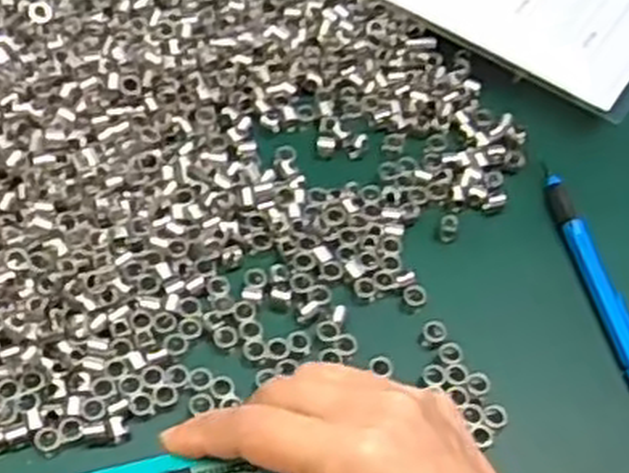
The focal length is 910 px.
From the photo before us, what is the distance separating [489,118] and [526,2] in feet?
0.260

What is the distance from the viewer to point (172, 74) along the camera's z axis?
0.466m

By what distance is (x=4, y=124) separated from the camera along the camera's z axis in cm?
43.3

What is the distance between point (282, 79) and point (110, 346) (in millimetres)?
176

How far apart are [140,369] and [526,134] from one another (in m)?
0.235

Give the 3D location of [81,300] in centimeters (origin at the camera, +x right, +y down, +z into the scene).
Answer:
(-10.2, 2.8, 39.7)

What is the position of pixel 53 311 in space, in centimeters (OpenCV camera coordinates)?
(-11.3, 3.3, 39.3)

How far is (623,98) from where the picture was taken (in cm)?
47.8

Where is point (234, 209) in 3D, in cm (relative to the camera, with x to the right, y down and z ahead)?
(-3.8, -1.2, 43.6)

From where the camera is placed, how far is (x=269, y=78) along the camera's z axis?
19.07 inches

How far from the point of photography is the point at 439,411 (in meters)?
0.313

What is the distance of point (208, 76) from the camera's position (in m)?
0.473

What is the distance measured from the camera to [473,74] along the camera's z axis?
502mm

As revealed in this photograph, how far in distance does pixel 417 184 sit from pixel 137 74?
0.149m

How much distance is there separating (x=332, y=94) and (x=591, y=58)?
13.9 cm

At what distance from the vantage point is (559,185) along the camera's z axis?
0.463 meters

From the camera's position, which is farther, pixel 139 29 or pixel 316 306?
pixel 139 29

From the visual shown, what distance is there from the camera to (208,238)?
0.426 m

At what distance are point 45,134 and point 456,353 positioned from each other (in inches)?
8.53
